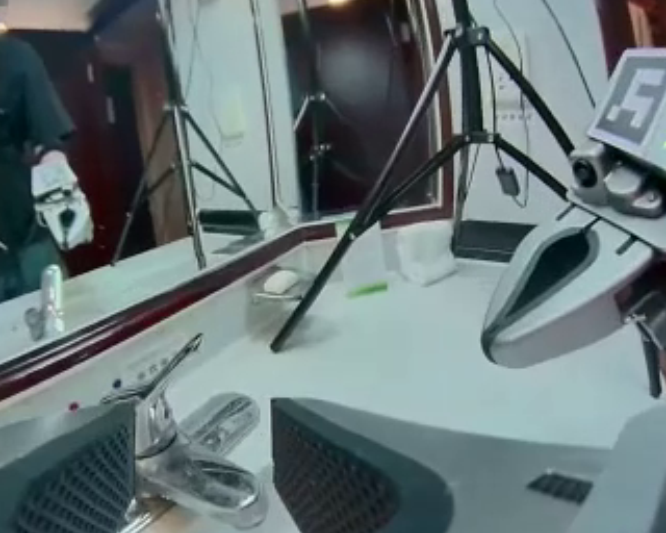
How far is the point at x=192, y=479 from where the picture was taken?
0.180 meters.
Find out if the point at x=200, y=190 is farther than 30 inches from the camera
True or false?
True.
